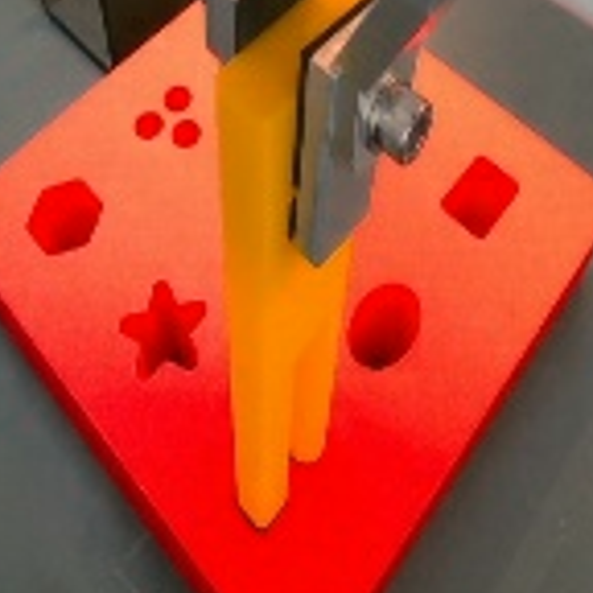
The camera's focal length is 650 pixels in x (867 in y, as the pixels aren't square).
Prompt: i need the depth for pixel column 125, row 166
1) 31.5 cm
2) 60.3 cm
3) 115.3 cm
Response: 1

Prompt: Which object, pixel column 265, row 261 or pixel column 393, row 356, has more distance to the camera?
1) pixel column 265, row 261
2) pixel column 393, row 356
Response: 2

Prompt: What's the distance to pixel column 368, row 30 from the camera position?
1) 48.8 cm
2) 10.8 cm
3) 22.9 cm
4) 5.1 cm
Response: 2

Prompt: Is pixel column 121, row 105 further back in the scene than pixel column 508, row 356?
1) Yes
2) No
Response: 1

